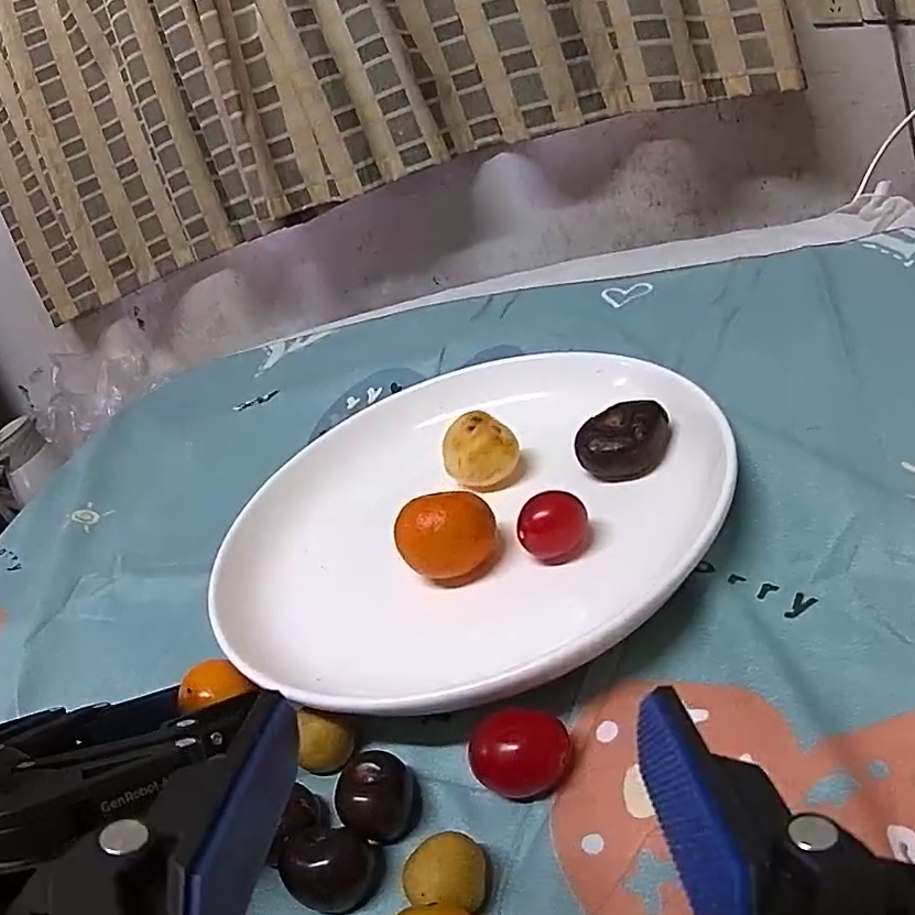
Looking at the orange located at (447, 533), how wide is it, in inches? 1.8in
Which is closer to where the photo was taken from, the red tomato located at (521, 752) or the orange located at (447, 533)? The red tomato
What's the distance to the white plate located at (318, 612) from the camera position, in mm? 319mm
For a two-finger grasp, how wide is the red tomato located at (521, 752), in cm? 3.2cm
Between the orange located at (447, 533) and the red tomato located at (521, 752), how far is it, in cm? 11.0cm
